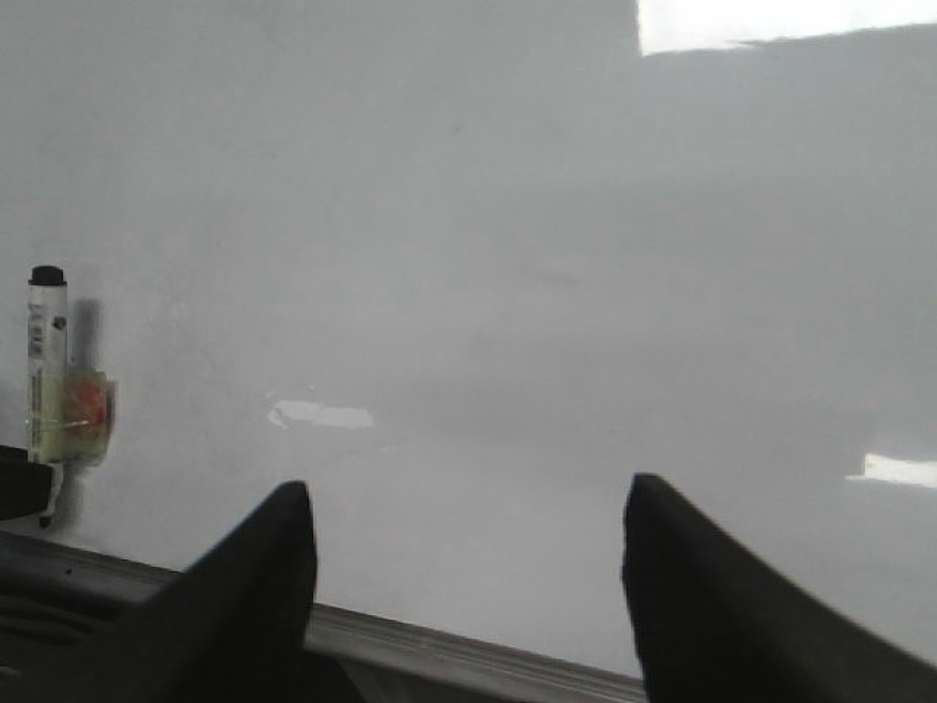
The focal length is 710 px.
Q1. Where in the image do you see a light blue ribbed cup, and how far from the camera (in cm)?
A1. There isn't a light blue ribbed cup in this view.

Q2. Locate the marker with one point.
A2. (51, 397)

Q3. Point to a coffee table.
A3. I can't answer that: there isn't a coffee table in the photo.

